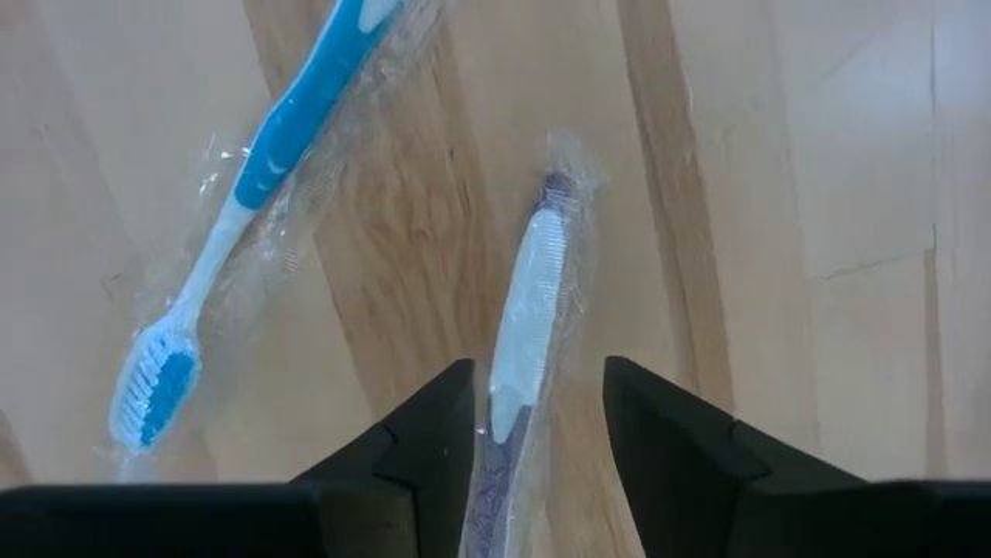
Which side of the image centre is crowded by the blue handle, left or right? Left.
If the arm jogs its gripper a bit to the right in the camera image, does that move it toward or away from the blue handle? Away from.
